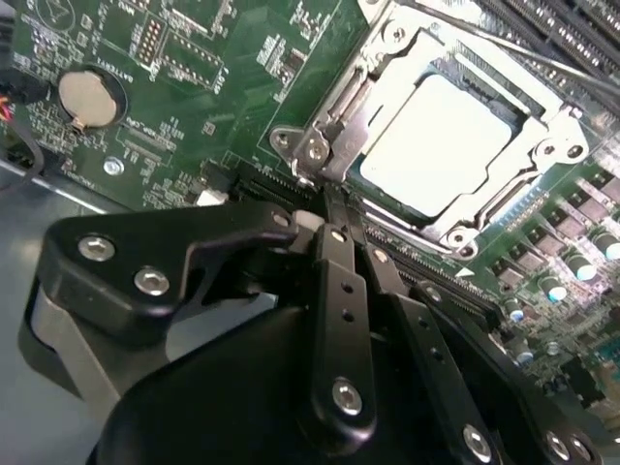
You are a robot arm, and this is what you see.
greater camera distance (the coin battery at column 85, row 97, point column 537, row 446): The coin battery at column 85, row 97
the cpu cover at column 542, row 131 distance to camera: 13.2 cm
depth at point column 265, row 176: 15.1 cm
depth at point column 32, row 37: 12.9 cm
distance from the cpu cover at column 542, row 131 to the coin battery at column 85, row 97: 16.0 cm
